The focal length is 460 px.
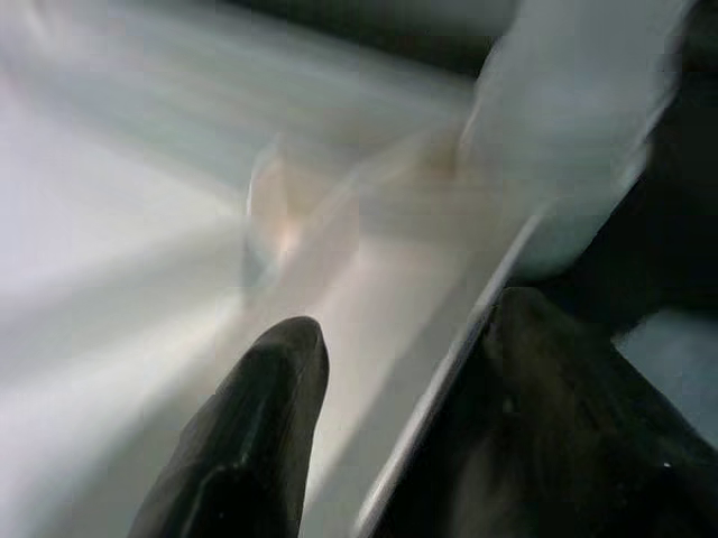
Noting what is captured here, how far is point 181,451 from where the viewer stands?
61mm

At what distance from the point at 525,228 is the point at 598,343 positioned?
84 mm

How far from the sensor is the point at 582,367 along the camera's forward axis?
70mm

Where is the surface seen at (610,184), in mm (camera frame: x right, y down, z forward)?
(85, -29, 157)

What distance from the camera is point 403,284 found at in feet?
0.541

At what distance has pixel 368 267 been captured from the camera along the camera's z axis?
0.563 ft

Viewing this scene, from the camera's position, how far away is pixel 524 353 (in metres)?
0.084

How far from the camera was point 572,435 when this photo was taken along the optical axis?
67mm

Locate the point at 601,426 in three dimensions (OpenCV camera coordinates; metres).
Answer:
(0.032, 0.022, 0.062)

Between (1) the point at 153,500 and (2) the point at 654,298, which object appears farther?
(2) the point at 654,298

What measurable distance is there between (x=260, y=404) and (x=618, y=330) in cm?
12.5

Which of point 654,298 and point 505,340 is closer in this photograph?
point 505,340

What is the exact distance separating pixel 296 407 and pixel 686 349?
129mm

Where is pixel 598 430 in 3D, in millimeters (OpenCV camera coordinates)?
(32, 22, 62)

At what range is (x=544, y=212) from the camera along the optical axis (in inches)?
6.14

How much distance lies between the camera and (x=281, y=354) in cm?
7.8

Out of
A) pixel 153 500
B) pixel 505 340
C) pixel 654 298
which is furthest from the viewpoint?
pixel 654 298

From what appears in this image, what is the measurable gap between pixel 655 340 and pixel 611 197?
0.052 m

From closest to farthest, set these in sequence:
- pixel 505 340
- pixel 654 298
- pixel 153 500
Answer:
pixel 153 500 < pixel 505 340 < pixel 654 298

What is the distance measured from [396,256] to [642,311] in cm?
8.5

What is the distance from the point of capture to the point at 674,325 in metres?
0.144
